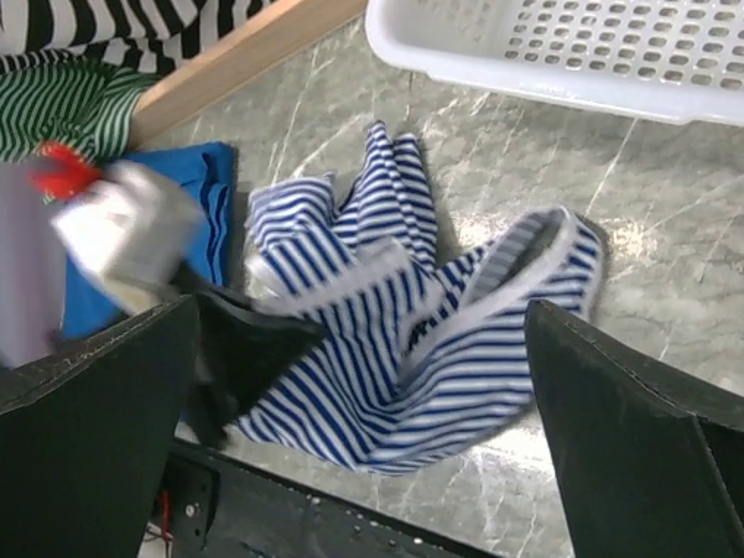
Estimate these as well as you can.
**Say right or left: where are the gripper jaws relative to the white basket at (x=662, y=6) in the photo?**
Left

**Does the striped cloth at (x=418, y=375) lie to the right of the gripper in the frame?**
Yes

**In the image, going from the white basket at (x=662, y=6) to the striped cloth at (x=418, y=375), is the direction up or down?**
Down

